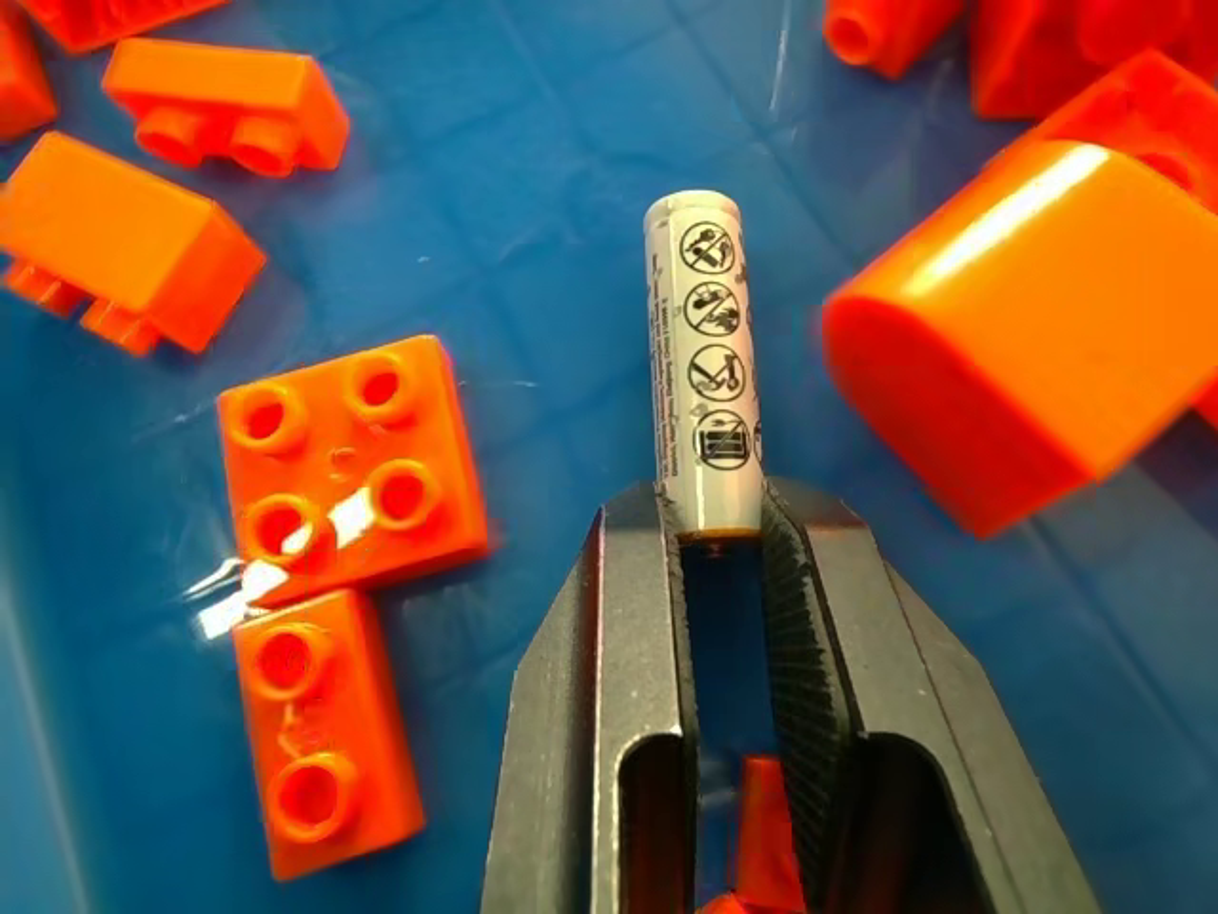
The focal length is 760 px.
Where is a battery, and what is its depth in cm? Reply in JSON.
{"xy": [705, 376], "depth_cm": 9.9}
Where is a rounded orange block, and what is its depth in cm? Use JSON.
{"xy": [1030, 337], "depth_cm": 7.7}
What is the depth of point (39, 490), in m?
0.114
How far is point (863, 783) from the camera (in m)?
0.061
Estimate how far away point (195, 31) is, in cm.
13.9
